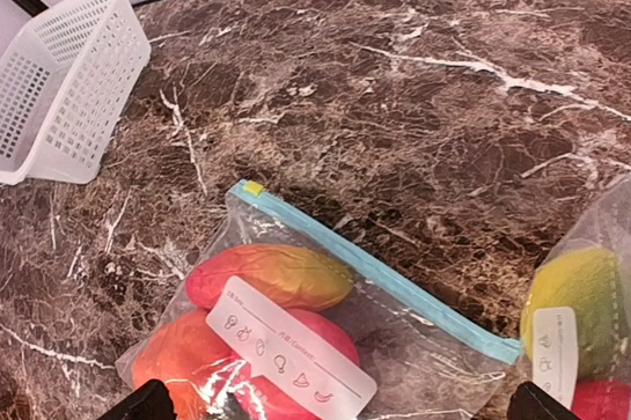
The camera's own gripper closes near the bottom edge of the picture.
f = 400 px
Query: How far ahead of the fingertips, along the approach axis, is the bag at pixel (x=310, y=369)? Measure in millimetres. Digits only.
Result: 74
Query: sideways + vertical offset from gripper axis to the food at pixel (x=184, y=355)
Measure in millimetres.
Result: left 91, down 80
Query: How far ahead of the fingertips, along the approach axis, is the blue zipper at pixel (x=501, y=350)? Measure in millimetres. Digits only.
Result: 89
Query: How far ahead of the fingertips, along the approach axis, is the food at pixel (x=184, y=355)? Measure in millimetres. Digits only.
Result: 89
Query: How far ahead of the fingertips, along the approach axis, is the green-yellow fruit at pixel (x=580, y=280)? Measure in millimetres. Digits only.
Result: 62
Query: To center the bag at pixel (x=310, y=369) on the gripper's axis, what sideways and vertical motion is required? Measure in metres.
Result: left 0.015, down 0.068
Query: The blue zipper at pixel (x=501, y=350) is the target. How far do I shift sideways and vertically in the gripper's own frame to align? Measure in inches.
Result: right 3.6, down 2.9
